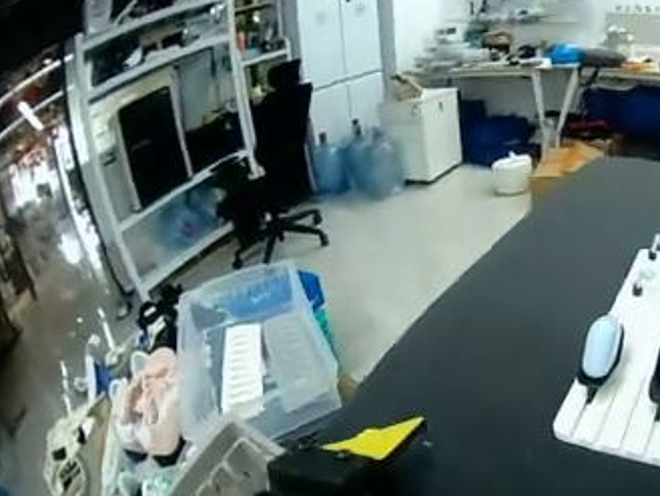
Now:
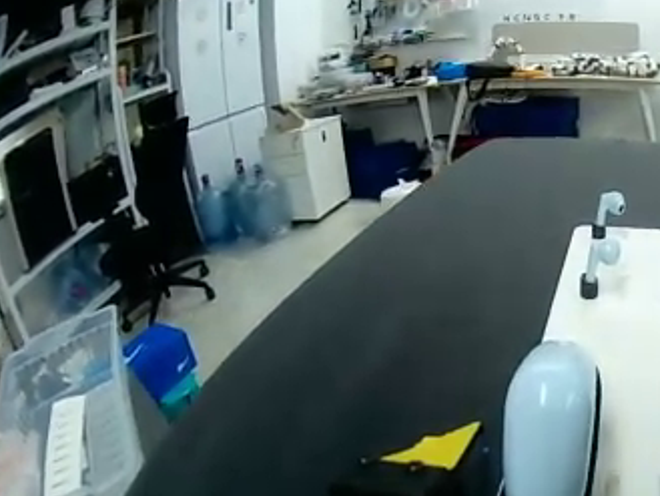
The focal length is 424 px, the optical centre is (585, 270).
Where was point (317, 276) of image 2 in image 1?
[482, 261]
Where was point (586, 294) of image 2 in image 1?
[635, 293]
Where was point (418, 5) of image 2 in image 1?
out of view
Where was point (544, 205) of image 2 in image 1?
[623, 228]
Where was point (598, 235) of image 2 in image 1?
[651, 257]
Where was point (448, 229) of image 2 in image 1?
[563, 239]
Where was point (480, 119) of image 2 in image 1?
[590, 101]
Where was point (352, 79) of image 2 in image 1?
[468, 54]
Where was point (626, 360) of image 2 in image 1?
[644, 327]
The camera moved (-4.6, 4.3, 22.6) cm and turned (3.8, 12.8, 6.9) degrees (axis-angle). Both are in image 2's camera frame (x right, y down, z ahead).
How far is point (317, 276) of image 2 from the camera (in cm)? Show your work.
In image 1: (482, 261)
Lens distortion: too large to triangulate
Depth by eye ~ 28.1 cm
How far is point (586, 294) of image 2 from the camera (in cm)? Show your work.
In image 1: (635, 293)
Lens distortion: small
With the camera's turn undone = (635, 293) rotated by (-3.8, -12.8, -6.9) degrees = (544, 321)
Shift in x = 544 - 586 = -42 px
Pixels from centre = 544 - 585 = -41 px
Depth = (focal length * move right - pixels from centre * move ahead) / shift = (424 * (-4.6) - (-41) * 22.6) / (-42) = (-1950.4 - (-926.6)) / (-42) = -1023.8 / (-42) = 24.4 cm
